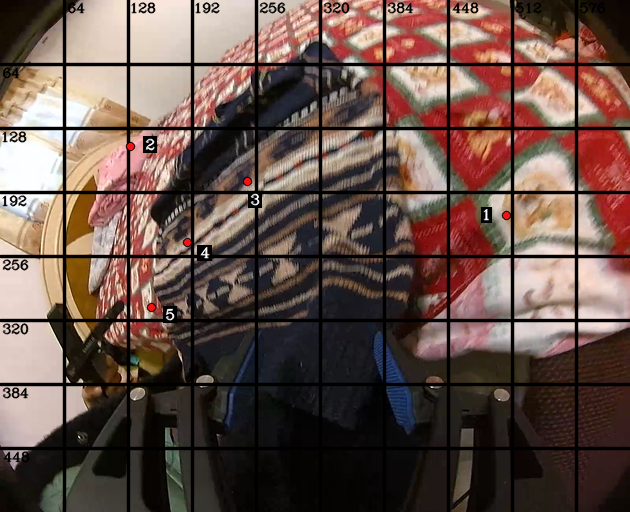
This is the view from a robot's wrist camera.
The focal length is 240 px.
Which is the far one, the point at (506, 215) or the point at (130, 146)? I think the point at (130, 146).
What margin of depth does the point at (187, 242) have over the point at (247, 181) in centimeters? 6 cm farther.
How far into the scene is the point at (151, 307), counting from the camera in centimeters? 44 cm from the camera.
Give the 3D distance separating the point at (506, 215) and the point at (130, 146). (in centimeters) Estimated: 180 cm.
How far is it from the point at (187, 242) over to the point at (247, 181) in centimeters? Roughly 15 cm in a straight line.
